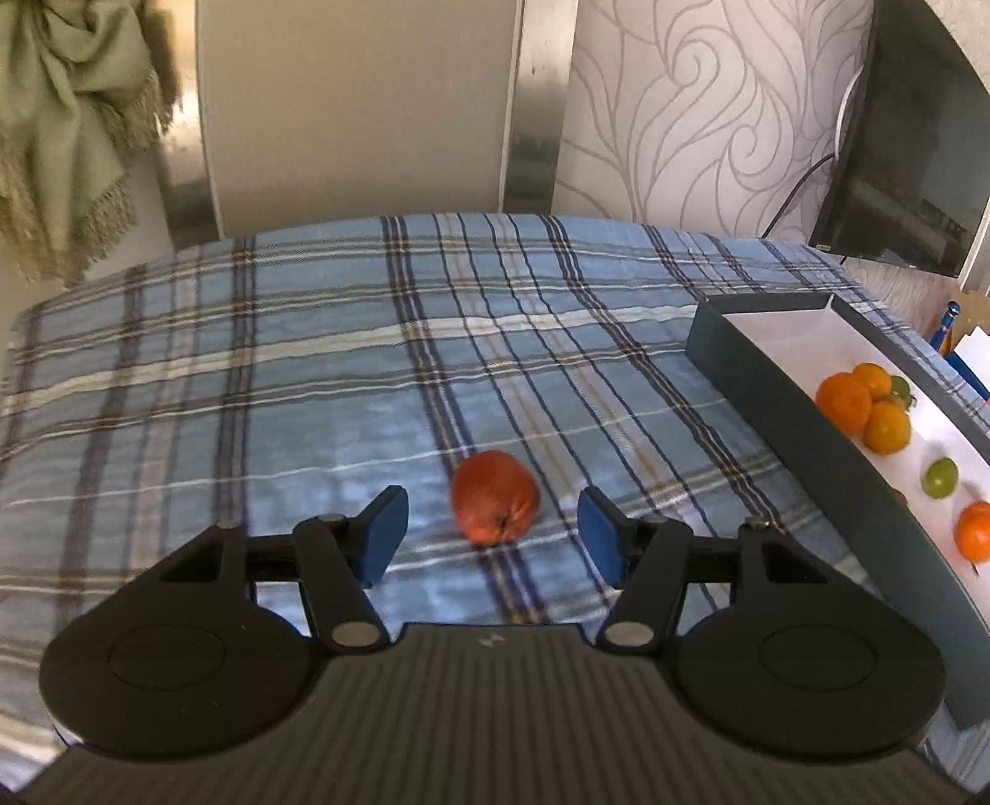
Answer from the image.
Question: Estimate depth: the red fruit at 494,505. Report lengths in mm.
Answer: approx. 162 millimetres

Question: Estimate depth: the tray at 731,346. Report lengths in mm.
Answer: approx. 240 millimetres

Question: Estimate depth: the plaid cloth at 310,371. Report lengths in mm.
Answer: approx. 237 millimetres

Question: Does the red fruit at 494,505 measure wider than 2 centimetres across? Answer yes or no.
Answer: yes

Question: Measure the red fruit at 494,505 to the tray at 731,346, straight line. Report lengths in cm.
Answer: approx. 17.0 centimetres

